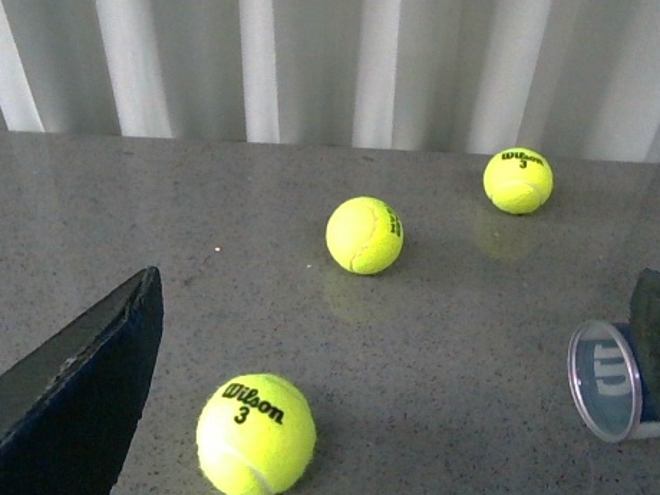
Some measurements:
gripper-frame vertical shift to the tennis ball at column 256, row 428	down 20.4 centimetres
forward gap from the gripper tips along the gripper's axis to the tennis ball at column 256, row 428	12.0 centimetres
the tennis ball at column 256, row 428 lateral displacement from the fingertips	left 5.4 centimetres
